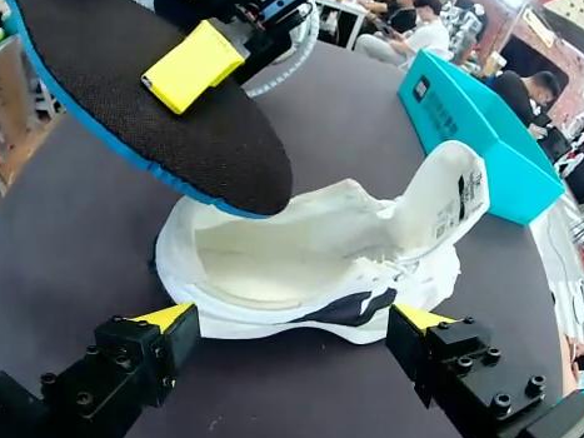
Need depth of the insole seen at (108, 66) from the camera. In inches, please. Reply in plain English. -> It's roughly 2.4 inches from the lens.
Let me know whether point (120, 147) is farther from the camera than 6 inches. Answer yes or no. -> No
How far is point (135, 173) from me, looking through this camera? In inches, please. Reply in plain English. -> Somewhere near 10.5 inches.
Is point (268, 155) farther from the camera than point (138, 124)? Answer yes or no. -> Yes
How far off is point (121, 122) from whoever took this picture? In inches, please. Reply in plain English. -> The depth is 2.4 inches.
